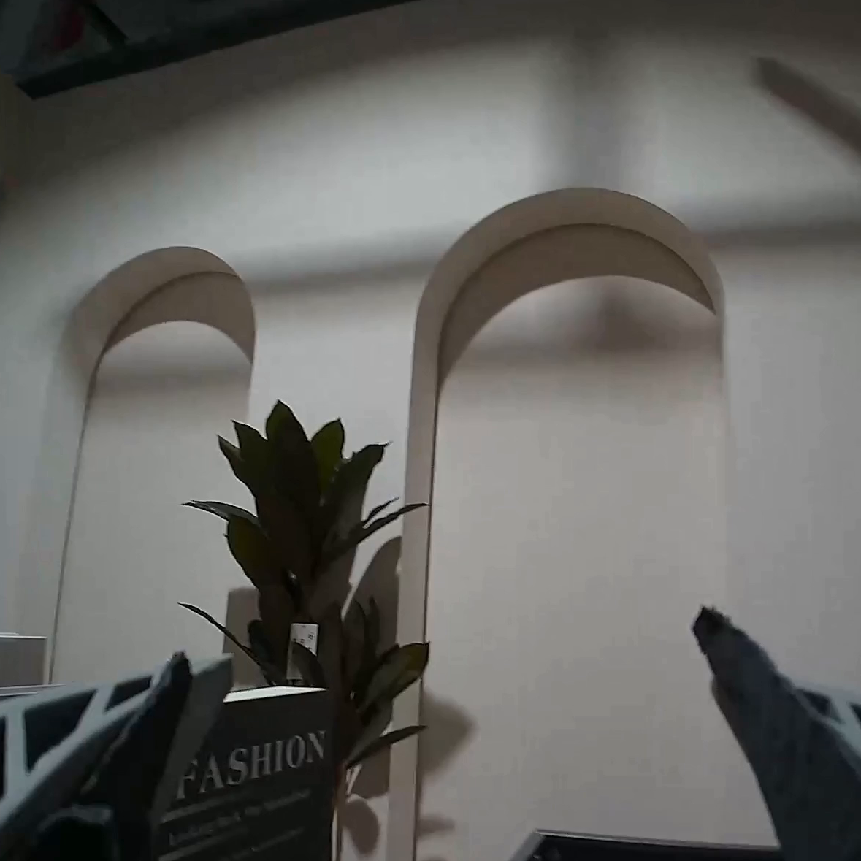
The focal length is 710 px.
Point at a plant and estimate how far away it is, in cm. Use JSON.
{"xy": [301, 534], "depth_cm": 159.2}
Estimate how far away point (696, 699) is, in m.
1.68
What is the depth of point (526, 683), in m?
1.81
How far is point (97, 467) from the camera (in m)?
2.33
